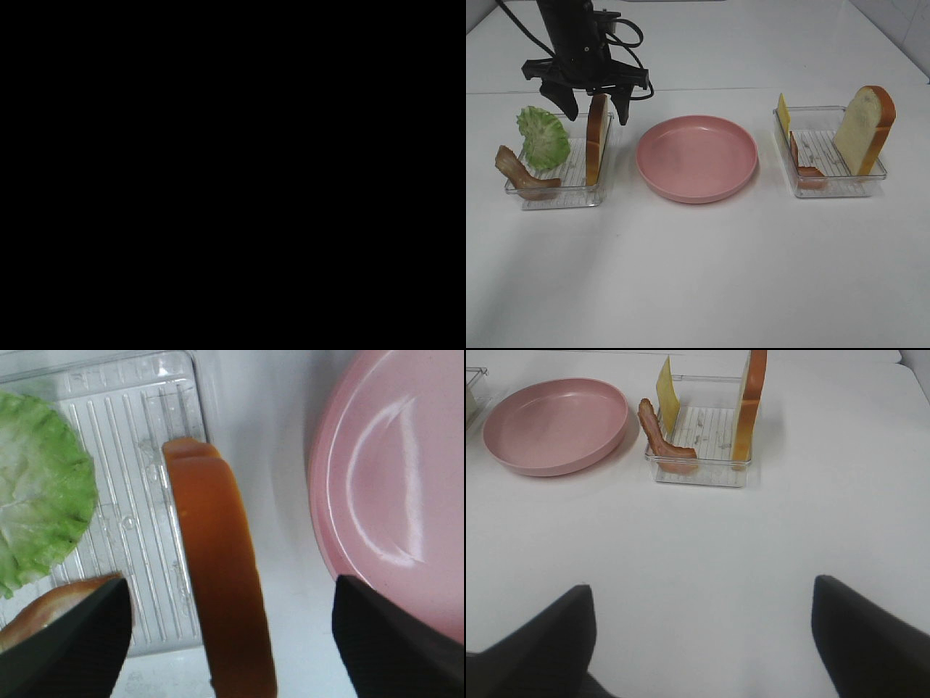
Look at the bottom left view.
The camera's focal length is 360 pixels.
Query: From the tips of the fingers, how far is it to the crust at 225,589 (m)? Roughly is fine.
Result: approximately 0.03 m
